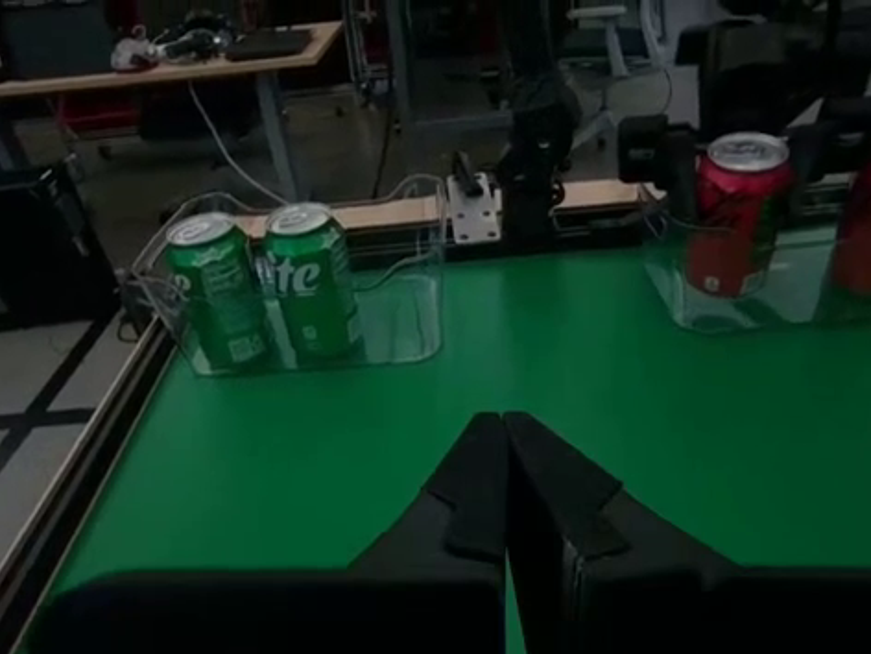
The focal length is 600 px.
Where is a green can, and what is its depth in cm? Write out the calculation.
Pixel: (307, 237)
Edges: (297, 203), (329, 357)
Apparent size = sqrt((329 - 297)**2 + (357 - 203)**2) = 157 px
True size ~ 13.1 cm
Depth = focal length * true size / apparent size = 600 * 13.1 / 157 = 50.1 cm
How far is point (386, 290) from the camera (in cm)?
61.7
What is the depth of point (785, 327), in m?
0.512
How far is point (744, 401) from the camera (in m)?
0.446
